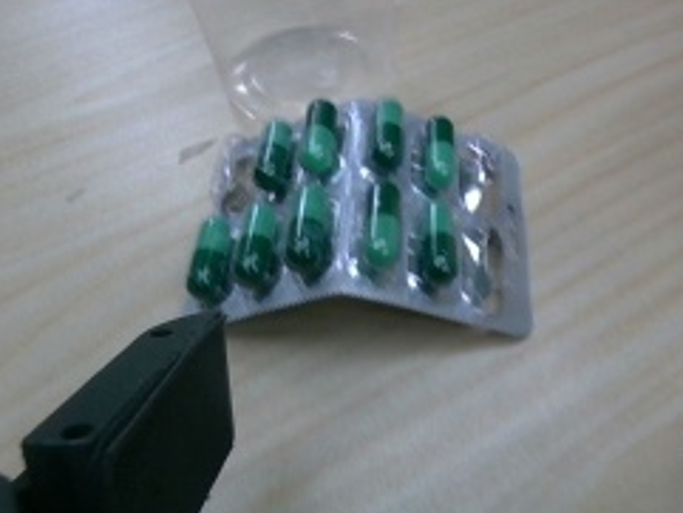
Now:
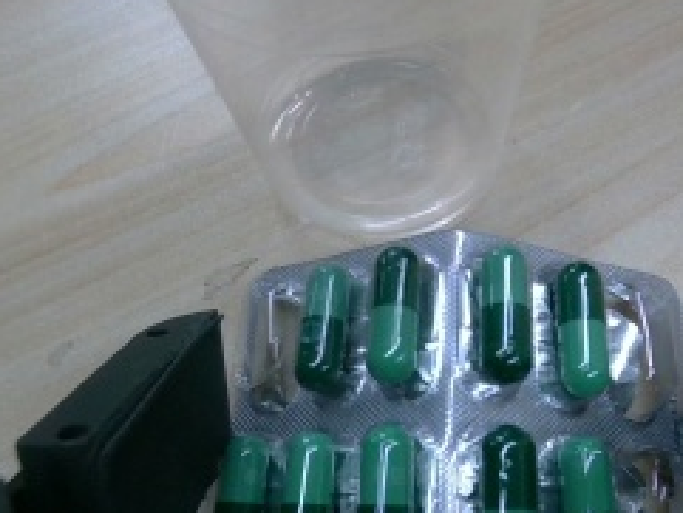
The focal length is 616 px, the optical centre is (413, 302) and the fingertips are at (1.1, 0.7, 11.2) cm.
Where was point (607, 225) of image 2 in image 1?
[462, 117]
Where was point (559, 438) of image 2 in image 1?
[419, 195]
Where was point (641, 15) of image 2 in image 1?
out of view
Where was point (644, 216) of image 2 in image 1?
[487, 112]
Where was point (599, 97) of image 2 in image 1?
[462, 47]
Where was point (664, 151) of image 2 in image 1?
[504, 76]
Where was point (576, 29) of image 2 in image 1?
[450, 8]
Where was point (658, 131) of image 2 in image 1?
[501, 65]
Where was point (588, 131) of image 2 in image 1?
[452, 65]
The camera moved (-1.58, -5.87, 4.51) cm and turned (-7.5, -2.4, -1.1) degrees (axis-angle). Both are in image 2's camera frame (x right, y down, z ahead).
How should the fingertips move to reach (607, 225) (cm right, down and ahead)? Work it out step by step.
Match in image 1: (462, 117)
Lens distortion: small
With the camera's turn undone = (462, 117) rotated by (7.5, 2.4, 1.1) degrees = (496, 25)
Disparity in y = 25 - 225 = -200 px
Pixels from centre = 25 - 302 = -277 px
Depth = (focal length × move down - pixels from centre × move ahead) / disparity = (616 × (-5.87) - (-277) × 4.51) / (-200) = (-3615.92 - (-1249.27)) / (-200) = -2366.65 / (-200) = 11.8 cm
Right of the camera = (x - centre x) × depth / focal length = (607 - 413) × 11.8 / 616 = 3.7 cm
Down from the camera = (y - centre y) × depth / focal length = (225 - 302) × 11.8 / 616 = -1.5 cm
Offset = (right, down, depth) - fingertips = (3.7, -1.5, 11.8) - (1.1, 0.7, 11.2) = (2.6, -2.2, 0.6) cm
Would the fingertips close on that exact spot? no
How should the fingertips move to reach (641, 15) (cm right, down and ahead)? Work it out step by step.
Match in image 1: out of view, so can't triangulate
Depth by eye ≈ 14.1 cm
Right of the camera = (x - centre x) × depth / focal length = (641 - 413) × 14.1 / 616 = 5.2 cm
Down from the camera = (y - centre y) × depth / focal length = (15 - 302) × 14.1 / 616 = -6.6 cm
Offset = (right, down, depth) - fingertips = (5.2, -6.6, 14.1) - (1.1, 0.7, 11.2) = (4.1, -7.3, 2.9) cm
Would the fingertips close on that exact spot? no
